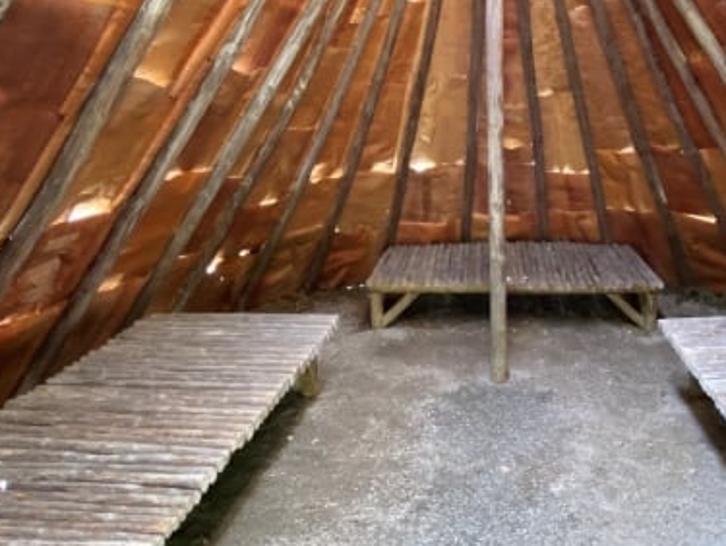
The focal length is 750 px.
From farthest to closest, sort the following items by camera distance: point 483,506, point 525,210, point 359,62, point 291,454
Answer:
point 525,210
point 359,62
point 291,454
point 483,506

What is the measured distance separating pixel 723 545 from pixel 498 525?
2.79 feet

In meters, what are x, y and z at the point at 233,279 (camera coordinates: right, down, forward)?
(-0.86, 0.03, 5.49)

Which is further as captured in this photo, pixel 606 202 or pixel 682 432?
pixel 606 202

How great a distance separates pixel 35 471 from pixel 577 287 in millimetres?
3072

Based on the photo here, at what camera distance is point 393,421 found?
393cm

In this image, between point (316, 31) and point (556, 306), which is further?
point (556, 306)

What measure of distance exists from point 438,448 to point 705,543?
4.22ft

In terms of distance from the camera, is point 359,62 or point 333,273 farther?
point 333,273

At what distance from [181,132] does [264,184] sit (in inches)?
66.9

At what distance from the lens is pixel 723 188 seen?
445 centimetres

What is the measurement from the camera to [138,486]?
2.59 m

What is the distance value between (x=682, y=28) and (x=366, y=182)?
2539 millimetres

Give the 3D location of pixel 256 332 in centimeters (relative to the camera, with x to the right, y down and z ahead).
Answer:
(-51, 29, 402)

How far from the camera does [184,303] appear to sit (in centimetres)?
493

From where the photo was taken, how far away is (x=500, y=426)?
12.3ft

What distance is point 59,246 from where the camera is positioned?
3297 mm

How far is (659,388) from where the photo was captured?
400 cm

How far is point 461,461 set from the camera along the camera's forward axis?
11.4ft

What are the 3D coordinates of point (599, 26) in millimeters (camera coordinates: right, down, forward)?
(1447, -1517, 4367)

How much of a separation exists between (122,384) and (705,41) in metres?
3.01

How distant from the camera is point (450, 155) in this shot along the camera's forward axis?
5522 mm

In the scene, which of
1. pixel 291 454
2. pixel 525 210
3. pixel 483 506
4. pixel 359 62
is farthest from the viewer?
pixel 525 210
